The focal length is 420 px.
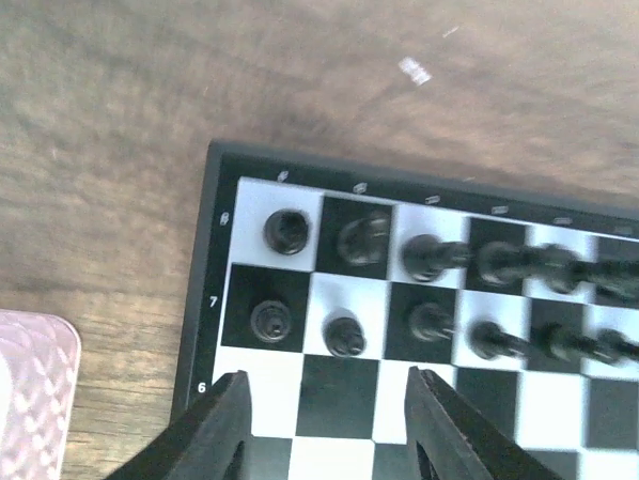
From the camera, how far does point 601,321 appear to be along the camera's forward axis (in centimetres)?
18.4

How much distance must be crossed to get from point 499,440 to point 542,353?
13.9cm

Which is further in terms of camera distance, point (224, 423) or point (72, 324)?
point (72, 324)

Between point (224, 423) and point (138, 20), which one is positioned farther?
point (138, 20)

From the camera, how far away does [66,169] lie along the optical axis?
168 millimetres

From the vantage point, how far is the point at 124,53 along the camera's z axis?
0.18 metres

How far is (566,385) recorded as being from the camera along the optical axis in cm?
17.9

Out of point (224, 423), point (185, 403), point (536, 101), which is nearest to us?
point (224, 423)

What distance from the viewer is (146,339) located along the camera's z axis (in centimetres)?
16.8

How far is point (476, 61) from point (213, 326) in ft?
0.57

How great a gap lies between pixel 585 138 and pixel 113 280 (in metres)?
0.23

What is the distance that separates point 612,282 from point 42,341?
20.2cm

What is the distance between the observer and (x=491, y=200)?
0.591 feet

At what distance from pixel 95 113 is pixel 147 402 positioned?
119 mm

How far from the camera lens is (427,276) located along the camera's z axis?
16.5 cm

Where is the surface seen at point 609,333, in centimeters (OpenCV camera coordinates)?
(12.9, 4.1, 18.1)

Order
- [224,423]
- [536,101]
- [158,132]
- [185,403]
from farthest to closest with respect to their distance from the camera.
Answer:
1. [536,101]
2. [158,132]
3. [185,403]
4. [224,423]

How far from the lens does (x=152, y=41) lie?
179 millimetres

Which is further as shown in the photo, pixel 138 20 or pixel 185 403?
pixel 138 20

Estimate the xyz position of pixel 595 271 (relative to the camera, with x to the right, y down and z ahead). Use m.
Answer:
(0.107, 0.012, 0.159)

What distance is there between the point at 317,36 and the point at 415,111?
56 millimetres

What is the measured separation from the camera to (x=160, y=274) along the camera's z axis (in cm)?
17.1

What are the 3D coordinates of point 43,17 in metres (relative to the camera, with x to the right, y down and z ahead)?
(-0.113, -0.091, 0.172)
